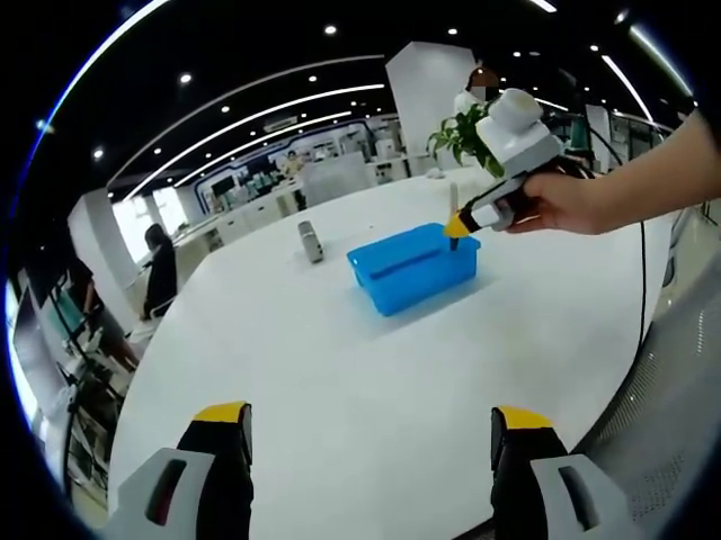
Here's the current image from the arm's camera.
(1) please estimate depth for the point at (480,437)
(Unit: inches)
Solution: The camera is 6.2 in from the point at (480,437).
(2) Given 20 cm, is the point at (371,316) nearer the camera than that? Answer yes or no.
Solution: No
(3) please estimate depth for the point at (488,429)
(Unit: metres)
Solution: 0.161 m or so.
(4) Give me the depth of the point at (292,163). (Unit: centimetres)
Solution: Looks like 436.7 cm.
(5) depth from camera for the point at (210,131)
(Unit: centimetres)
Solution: The camera is 281.2 cm from the point at (210,131).
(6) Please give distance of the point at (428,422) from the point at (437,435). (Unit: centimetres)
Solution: Best guess: 1.6 cm.
